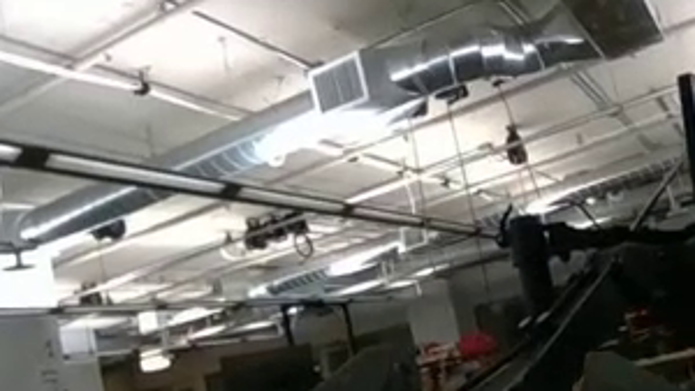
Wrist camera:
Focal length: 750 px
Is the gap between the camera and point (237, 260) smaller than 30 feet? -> yes
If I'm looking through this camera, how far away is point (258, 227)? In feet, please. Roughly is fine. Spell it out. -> eighteen feet
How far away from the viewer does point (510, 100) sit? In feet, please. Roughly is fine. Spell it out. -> sixteen feet
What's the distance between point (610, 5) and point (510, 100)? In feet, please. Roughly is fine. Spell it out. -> five feet
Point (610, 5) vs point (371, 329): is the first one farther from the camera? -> no
